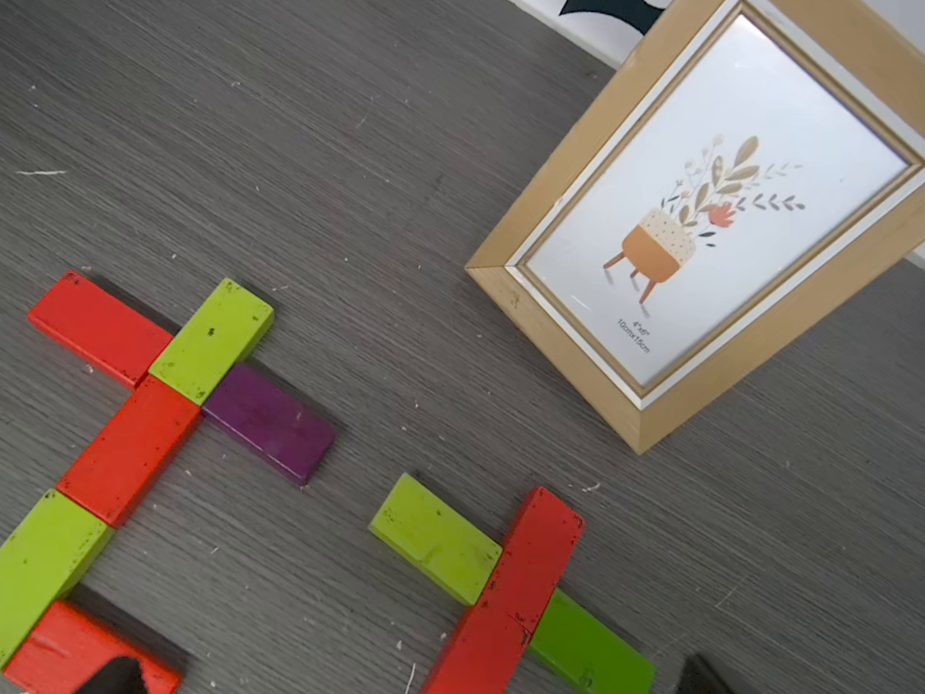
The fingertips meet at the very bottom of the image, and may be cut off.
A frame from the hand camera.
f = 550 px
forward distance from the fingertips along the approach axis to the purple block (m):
0.164
